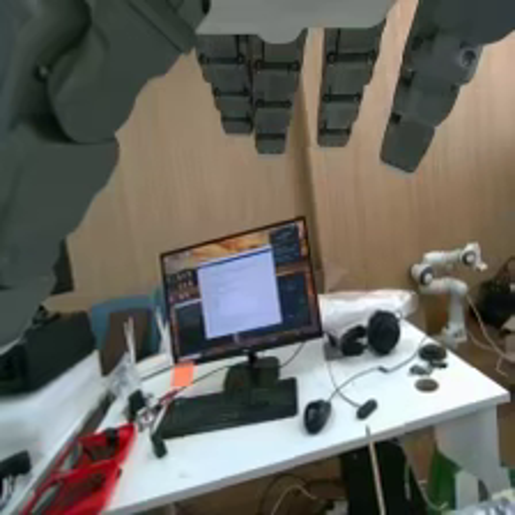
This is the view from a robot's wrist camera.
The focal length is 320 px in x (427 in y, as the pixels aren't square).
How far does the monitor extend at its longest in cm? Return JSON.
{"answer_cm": 52.5}
